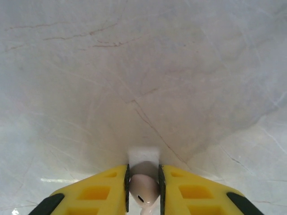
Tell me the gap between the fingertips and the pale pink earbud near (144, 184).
0.6 cm
